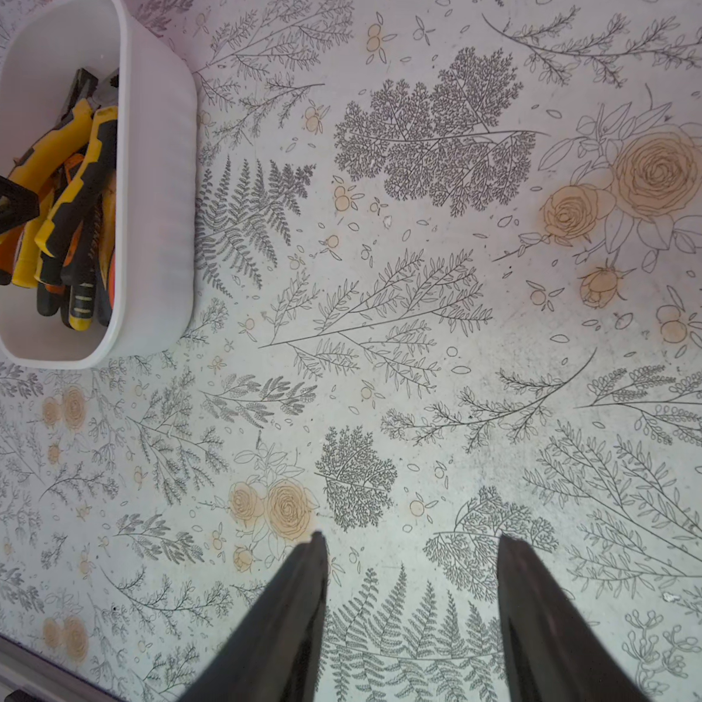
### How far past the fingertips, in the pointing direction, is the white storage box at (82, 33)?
0.308 metres

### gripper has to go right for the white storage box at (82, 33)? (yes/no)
no

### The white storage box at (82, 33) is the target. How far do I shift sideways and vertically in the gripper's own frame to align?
0.254 metres to the left / 0.152 metres up

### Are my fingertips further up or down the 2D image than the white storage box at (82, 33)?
down

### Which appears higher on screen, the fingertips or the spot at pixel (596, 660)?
the fingertips

